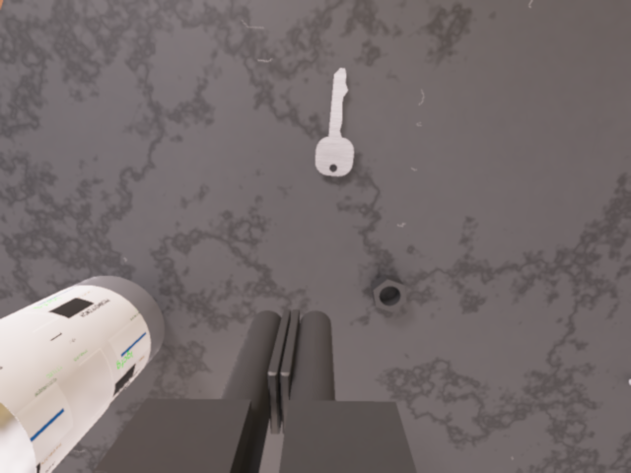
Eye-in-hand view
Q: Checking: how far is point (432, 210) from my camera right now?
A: It's roughly 15.7 cm from the lens.
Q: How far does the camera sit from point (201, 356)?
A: Close to 17.8 cm.
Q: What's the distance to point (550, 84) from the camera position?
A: 14.4 cm.
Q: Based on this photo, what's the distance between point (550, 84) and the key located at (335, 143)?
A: Looks like 10.3 cm.
